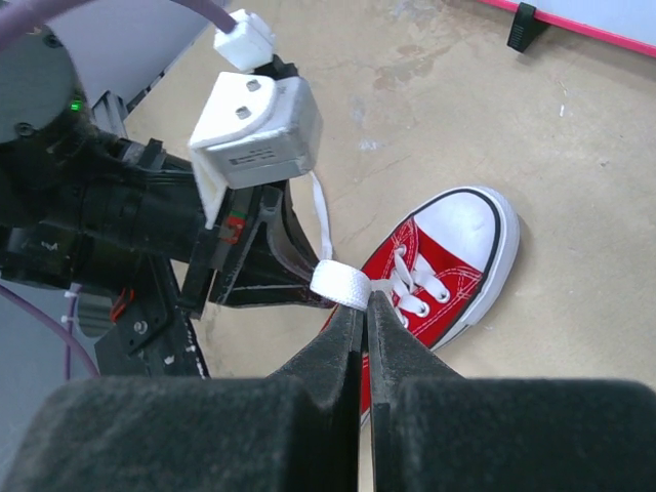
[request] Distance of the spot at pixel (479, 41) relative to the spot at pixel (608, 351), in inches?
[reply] 10.4 in
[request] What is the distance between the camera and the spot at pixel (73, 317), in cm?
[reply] 55.4 cm
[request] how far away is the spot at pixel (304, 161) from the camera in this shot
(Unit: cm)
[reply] 19.2 cm
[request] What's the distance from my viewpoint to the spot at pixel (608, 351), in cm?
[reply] 25.5 cm
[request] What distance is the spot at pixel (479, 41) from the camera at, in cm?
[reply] 36.5 cm
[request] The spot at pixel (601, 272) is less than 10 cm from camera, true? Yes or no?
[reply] no
